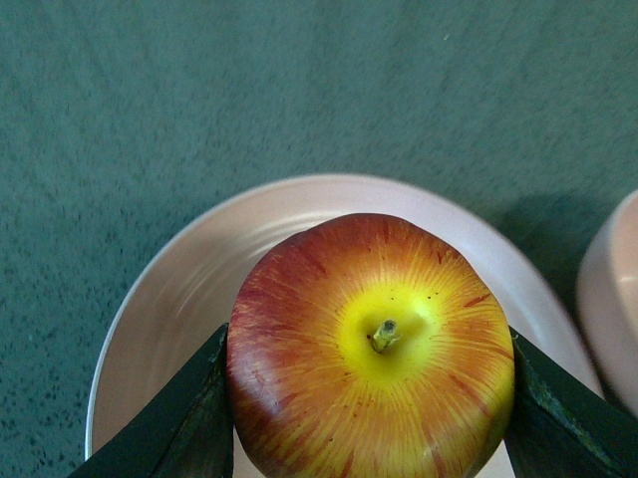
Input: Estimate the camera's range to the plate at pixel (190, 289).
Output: 17.5 cm
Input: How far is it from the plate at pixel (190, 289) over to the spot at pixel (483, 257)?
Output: 13.9 cm
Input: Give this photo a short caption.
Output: Gripper holding an apple over a plate
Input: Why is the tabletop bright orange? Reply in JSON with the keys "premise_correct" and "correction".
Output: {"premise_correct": false, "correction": "The tabletop is dark green with small pale speckles, not bright orange."}
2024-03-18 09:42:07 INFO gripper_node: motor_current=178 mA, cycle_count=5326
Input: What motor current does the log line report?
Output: 178 mA
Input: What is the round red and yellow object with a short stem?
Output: It is an apple.
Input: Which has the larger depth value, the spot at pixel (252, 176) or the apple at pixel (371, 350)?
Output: the spot at pixel (252, 176)
